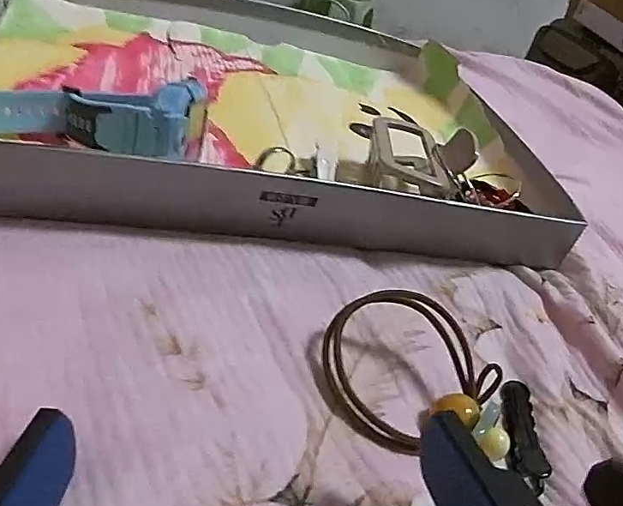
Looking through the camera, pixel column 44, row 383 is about 124mm away.
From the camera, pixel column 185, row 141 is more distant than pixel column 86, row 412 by 71mm.
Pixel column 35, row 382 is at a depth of 123mm.
